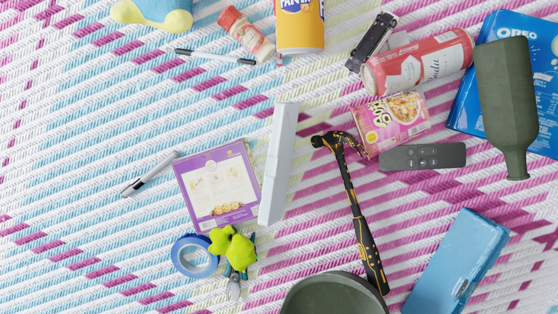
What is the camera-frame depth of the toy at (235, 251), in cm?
73.4
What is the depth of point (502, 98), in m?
0.555
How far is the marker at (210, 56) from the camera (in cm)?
71.8
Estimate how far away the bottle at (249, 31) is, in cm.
68.9
